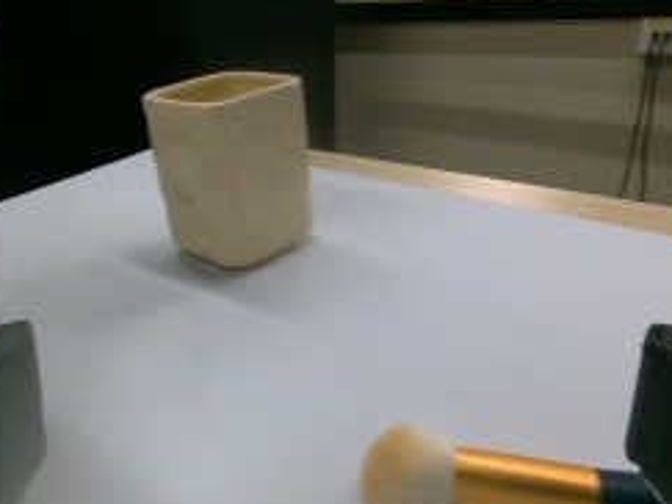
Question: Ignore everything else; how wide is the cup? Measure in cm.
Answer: 9.6 cm

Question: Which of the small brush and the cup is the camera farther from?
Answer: the cup

